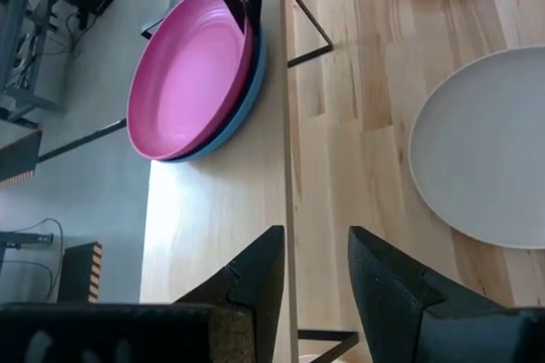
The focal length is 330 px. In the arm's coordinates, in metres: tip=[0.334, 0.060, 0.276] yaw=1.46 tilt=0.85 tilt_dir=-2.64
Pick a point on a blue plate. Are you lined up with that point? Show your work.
Blue plate: at (250, 85)
Where the gripper would land, going straight down: (454, 275)
Gap right in the picture: about -0.124 m
Gap up in the picture: about 0.168 m
Picture right, in the arm's axes = (cos(yaw), sin(yaw)) = (cos(1.46), sin(1.46)) = (0.111, 0.994)
Picture up, in the arm's axes = (-sin(yaw), cos(yaw)) = (-0.994, 0.111)
Move = gap right * picture right + gap up * picture up = -0.124 * (0.111, 0.994) + 0.168 * (-0.994, 0.111) = (-0.181, -0.105) m
New position = tip + move = (0.334, 0.060) + (-0.181, -0.105) = (0.153, -0.045) m
Length of the move = sqrt((-0.181)^2 + (-0.105)^2) = 0.209 m
Lined up (within 0.02 m)? 0.209 >= 0.02, so no
